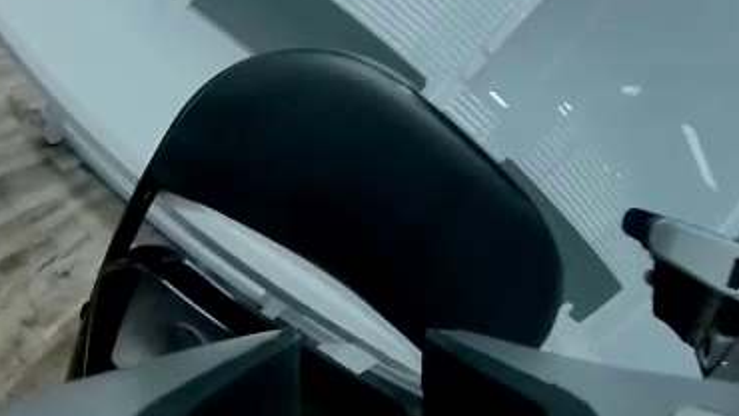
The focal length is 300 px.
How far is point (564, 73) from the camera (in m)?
0.717
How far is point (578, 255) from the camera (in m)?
0.880
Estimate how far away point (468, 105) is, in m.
0.779
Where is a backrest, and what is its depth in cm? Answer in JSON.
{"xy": [314, 147], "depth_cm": 23.9}
